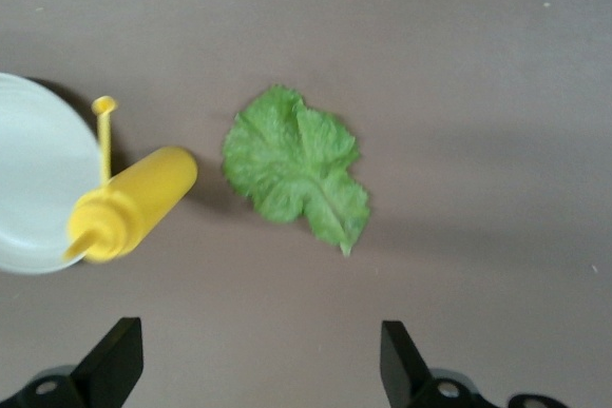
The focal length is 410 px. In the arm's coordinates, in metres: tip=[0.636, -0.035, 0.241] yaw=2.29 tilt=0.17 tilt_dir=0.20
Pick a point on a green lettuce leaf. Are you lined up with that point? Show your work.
Green lettuce leaf: at (290, 153)
Spot straight below the gripper: (297, 183)
Error right in the picture: about -0.006 m
Error up in the picture: about 0.028 m
Picture right, in the arm's axes = (cos(yaw), sin(yaw)) = (cos(2.29), sin(2.29)) = (-0.659, 0.752)
Picture up, in the arm's axes = (-sin(yaw), cos(yaw)) = (-0.752, -0.659)
Move = error right * picture right + error up * picture up = -0.006 * (-0.659, 0.752) + 0.028 * (-0.752, -0.659) = (-0.017, -0.023) m
New position = tip + move = (0.636, -0.035) + (-0.017, -0.023) = (0.619, -0.058) m
Length of the move = sqrt((-0.017)^2 + (-0.023)^2) = 0.029 m
Lined up (within 0.02 m)? 0.029 >= 0.02, so no
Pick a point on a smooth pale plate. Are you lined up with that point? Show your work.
Smooth pale plate: at (25, 153)
Spot straight below the gripper: (297, 183)
Error right in the picture: about -0.267 m
Error up in the picture: about 0.025 m
Picture right, in the arm's axes = (cos(yaw), sin(yaw)) = (cos(2.29), sin(2.29)) = (-0.659, 0.752)
Picture up, in the arm's axes = (-sin(yaw), cos(yaw)) = (-0.752, -0.659)
Move = error right * picture right + error up * picture up = -0.267 * (-0.659, 0.752) + 0.025 * (-0.752, -0.659) = (0.157, -0.217) m
New position = tip + move = (0.636, -0.035) + (0.157, -0.217) = (0.793, -0.252) m
Length of the move = sqrt(0.157^2 + (-0.217)^2) = 0.268 m
Lined up (within 0.02 m)? 0.268 >= 0.02, so no
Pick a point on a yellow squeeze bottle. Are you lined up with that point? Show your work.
Yellow squeeze bottle: at (114, 215)
Spot straight below the gripper: (297, 183)
Error right in the picture: about -0.105 m
Error up in the picture: about 0.015 m, ignoring height (the point only appears below the landing spot because of the viewpoint)
Picture right, in the arm's axes = (cos(yaw), sin(yaw)) = (cos(2.29), sin(2.29)) = (-0.659, 0.752)
Picture up, in the arm's axes = (-sin(yaw), cos(yaw)) = (-0.752, -0.659)
Move = error right * picture right + error up * picture up = -0.105 * (-0.659, 0.752) + 0.015 * (-0.752, -0.659) = (0.058, -0.089) m
New position = tip + move = (0.636, -0.035) + (0.058, -0.089) = (0.694, -0.124) m
Length of the move = sqrt(0.058^2 + (-0.089)^2) = 0.106 m
Lined up (within 0.02 m)? 0.106 >= 0.02, so no
